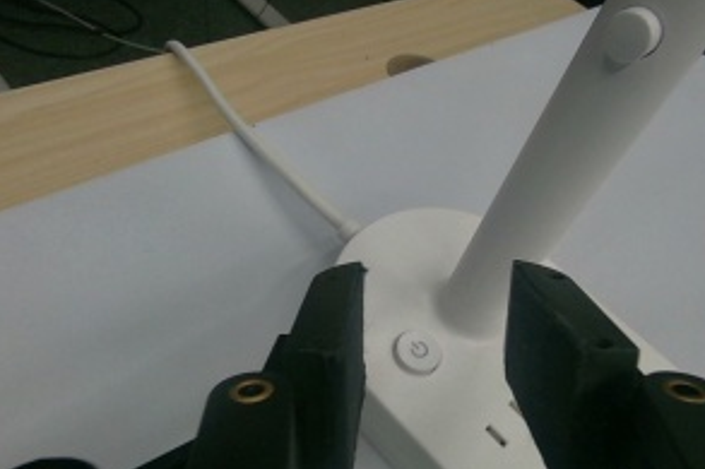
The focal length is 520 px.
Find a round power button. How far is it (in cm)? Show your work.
Position in the image: (417, 352)
Edge pixels: (400, 336), (434, 370)
Apparent size = sqrt((434 - 400)^2 + (370 - 336)^2) = 48 px
Physical size ≈ 1.6 cm
Distance from the camera = focal length * physical size / apparent size = 520 * 1.6 / 48 = 17.3 cm
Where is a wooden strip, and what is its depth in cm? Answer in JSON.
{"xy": [61, 138], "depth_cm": 26.1}
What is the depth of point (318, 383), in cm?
7.5
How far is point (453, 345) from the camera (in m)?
0.180
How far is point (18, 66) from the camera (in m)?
1.282
